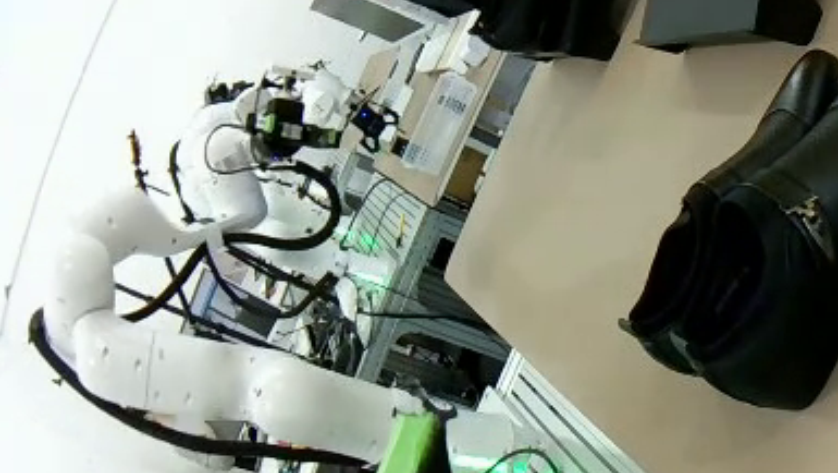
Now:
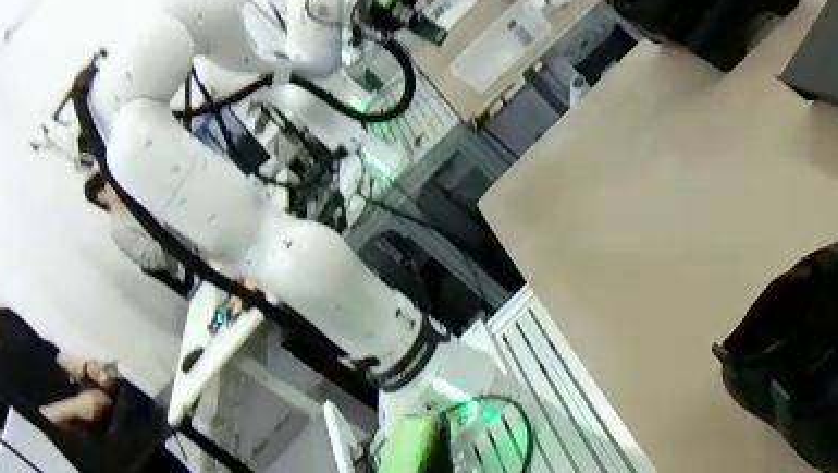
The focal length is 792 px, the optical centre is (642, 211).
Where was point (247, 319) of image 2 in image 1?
[306, 468]
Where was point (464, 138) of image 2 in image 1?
[439, 222]
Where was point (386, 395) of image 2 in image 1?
out of view
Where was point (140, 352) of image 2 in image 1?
out of view
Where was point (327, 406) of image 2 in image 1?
out of view
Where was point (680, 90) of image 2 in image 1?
[576, 96]
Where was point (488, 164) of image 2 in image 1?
hidden
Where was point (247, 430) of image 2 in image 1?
out of view
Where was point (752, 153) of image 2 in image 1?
[645, 126]
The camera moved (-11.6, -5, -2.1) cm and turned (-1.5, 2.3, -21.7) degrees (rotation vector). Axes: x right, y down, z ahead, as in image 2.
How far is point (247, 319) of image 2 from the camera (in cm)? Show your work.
In image 1: (306, 468)
Lens distortion: too large to triangulate
Estimated depth: about 206.1 cm
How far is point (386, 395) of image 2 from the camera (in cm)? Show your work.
In image 1: out of view, so can't triangulate
Estimated depth: about 108.1 cm
